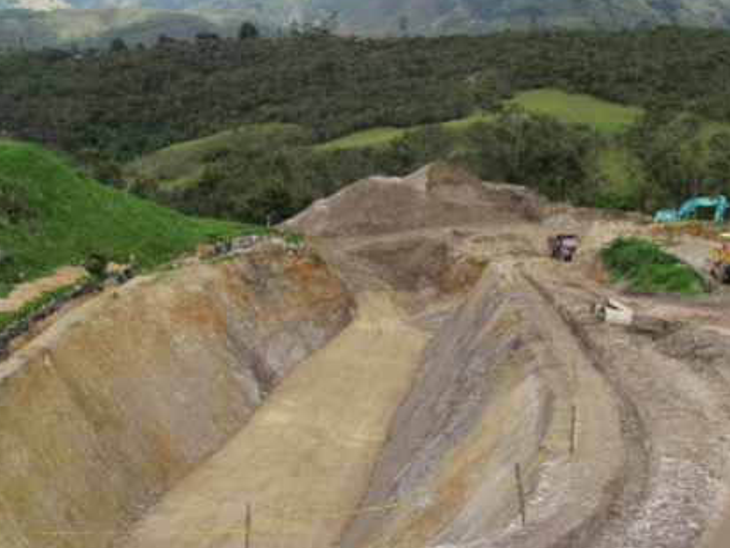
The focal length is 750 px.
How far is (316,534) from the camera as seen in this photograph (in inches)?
880

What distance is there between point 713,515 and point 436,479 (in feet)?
26.9

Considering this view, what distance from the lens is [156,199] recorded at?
246ft

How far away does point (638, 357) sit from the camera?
27.3 metres

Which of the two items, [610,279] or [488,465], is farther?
[610,279]

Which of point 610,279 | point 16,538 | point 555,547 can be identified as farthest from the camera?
point 610,279

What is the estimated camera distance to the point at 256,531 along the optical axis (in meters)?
22.1

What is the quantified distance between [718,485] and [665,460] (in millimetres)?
1494

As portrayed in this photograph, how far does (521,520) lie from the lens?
15674mm

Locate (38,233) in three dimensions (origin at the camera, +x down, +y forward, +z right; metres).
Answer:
(-1.94, 35.68, -15.51)

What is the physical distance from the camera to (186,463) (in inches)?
1048

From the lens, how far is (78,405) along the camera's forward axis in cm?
2446

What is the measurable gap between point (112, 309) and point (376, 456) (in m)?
11.7

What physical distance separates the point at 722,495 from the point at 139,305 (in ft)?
73.8

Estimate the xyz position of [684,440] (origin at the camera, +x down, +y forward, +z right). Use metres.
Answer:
(4.46, 19.85, 8.57)

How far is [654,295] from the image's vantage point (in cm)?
3502

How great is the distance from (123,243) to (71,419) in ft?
54.9

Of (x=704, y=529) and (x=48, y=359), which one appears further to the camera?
(x=48, y=359)

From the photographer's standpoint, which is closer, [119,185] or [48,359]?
[48,359]

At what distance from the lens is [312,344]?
40185 mm

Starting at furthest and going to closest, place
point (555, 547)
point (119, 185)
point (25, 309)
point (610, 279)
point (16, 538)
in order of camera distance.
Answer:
point (119, 185), point (610, 279), point (25, 309), point (16, 538), point (555, 547)

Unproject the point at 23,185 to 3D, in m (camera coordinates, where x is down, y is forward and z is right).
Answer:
(-4.46, 37.75, -17.12)

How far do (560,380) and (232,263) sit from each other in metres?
20.2
